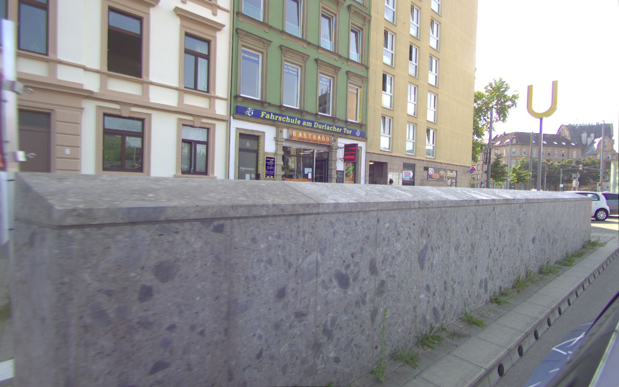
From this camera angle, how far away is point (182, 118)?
1246 centimetres

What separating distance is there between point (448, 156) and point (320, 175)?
12779mm

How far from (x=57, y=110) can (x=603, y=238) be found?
1619cm

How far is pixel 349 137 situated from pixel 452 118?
1288 centimetres

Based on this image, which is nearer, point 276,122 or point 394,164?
point 276,122

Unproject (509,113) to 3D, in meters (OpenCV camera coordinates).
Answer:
(28.71, -10.33, 44.91)

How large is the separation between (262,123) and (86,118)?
22.5ft

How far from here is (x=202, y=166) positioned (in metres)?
13.3

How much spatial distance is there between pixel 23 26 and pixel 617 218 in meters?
23.0

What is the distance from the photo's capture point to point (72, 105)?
33.0 feet

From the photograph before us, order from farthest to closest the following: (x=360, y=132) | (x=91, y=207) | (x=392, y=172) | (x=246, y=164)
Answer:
(x=392, y=172), (x=360, y=132), (x=246, y=164), (x=91, y=207)

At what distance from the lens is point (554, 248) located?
5830mm

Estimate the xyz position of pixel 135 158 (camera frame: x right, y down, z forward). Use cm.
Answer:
(-615, -108, 1161)

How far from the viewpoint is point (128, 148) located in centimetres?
1142

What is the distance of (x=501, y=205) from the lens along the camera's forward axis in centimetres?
407

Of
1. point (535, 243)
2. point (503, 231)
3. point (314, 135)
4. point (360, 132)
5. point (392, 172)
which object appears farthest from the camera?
point (392, 172)

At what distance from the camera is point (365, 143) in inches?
776

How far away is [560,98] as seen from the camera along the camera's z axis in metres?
9.17

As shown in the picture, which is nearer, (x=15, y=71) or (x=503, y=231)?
(x=15, y=71)

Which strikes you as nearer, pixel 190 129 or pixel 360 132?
pixel 190 129

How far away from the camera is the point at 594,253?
6.84 metres

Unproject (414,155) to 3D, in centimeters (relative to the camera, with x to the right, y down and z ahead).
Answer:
(789, -235, 2311)

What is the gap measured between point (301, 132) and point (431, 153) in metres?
13.3
